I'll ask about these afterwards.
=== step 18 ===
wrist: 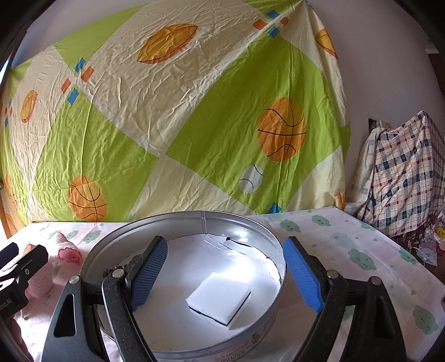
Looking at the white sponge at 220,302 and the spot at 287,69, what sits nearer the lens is the white sponge at 220,302.
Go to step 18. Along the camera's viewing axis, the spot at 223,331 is 5.4 inches out.
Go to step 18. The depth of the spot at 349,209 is 16.7 inches.
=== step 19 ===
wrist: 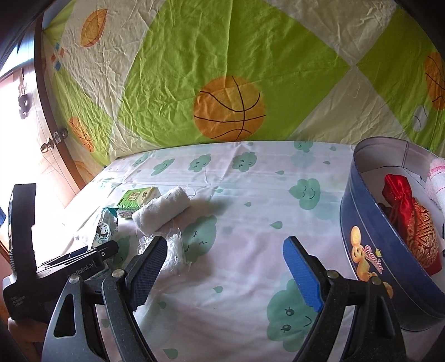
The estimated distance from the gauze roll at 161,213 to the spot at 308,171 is 8.8 inches.
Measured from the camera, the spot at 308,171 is 9.7 inches away.
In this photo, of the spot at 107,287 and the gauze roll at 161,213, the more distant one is the gauze roll at 161,213.
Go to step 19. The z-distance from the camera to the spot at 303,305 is 4.3 inches.
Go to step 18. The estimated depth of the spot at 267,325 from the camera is 4.7 inches.
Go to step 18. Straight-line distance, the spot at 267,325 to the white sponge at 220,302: 2.2 inches.
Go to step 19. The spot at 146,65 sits 10.2 inches from the camera.
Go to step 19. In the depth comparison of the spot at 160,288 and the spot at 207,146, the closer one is the spot at 160,288.
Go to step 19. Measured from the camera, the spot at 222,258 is 6.5 inches away.
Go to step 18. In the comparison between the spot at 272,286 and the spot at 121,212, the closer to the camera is the spot at 272,286.
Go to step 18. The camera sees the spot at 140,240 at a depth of 11.4 inches.
